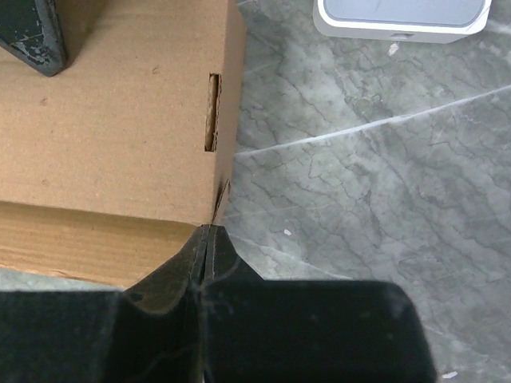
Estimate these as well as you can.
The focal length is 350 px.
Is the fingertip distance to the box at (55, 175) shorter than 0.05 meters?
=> nope
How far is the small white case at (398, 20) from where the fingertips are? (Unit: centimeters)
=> about 12.1 centimeters
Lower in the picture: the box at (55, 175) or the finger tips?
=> the finger tips
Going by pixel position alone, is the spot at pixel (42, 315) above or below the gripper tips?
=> below
